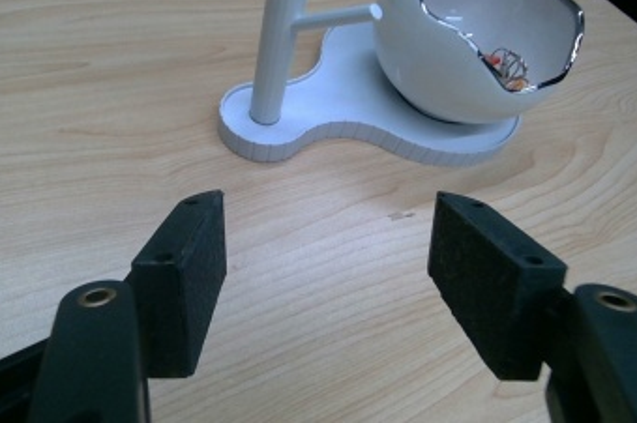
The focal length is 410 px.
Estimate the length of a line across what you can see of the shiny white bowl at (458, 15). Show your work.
Actual size ≈ 13.2 cm
Edges: (377, 48), (577, 48)
Apparent size = 577 - 377 = 200 px
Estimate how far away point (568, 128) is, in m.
0.349
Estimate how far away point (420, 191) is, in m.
0.273
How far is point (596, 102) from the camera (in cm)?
38.2
